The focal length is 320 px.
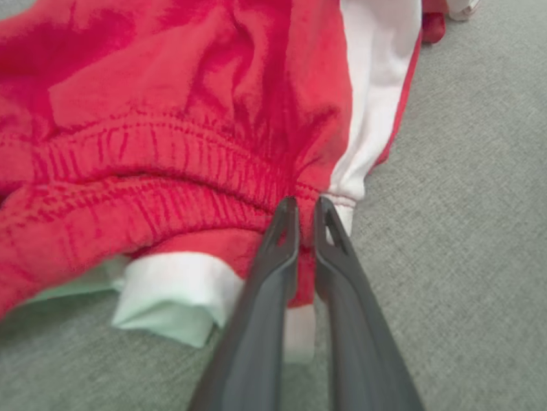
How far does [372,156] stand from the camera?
0.371ft

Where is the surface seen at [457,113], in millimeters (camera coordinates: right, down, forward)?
(102, -51, 164)

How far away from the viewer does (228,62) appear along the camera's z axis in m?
0.118

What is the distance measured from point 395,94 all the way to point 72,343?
0.136 metres

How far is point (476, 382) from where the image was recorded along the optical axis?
0.100 metres

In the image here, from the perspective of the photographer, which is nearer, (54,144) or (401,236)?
(54,144)

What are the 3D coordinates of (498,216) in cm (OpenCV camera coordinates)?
(10.0, 0.5, 13.3)

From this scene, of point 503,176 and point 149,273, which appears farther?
point 503,176

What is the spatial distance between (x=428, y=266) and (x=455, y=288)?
0.012 m

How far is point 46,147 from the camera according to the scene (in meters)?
0.095

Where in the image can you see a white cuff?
(173, 290)

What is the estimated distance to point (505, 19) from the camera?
0.811ft

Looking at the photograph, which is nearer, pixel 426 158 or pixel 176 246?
pixel 176 246

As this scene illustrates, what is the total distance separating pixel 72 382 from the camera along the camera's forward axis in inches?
3.29

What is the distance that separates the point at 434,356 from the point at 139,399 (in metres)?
0.089

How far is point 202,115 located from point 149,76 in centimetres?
2.1

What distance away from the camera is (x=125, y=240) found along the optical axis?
3.46 inches

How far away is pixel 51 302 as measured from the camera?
0.091m
